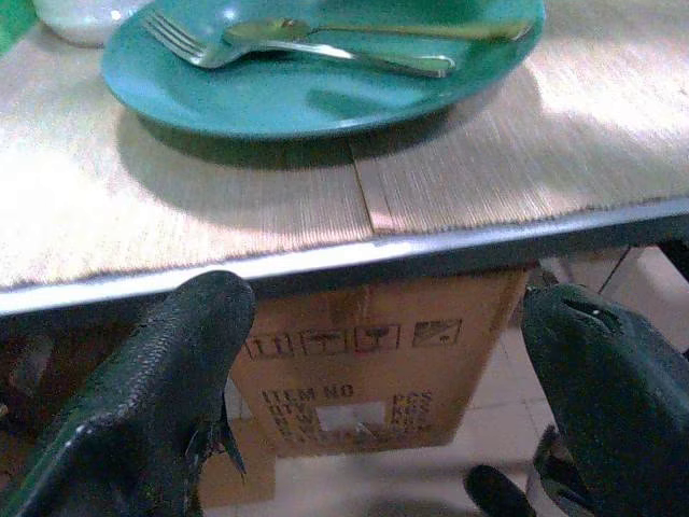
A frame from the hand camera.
### what depth is the surface at (564,349) at
84 mm

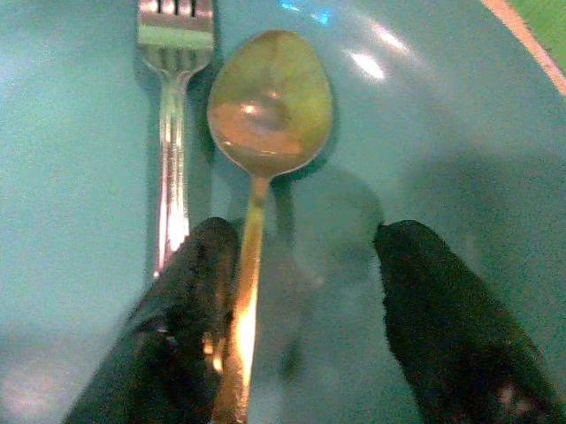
### what depth is the surface at (17,99) at
101 mm

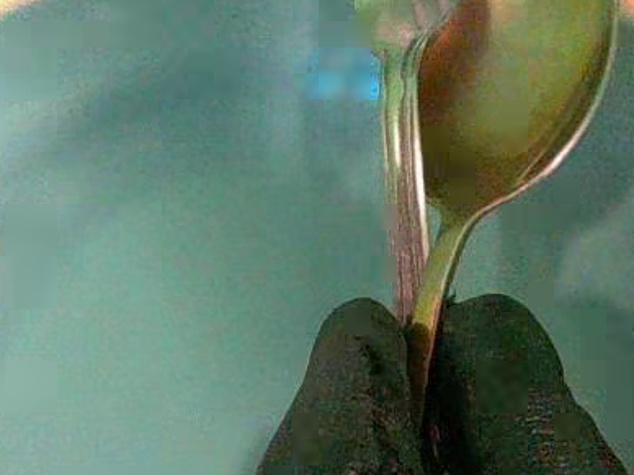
### what depth is the surface at (575,263) at
133 mm

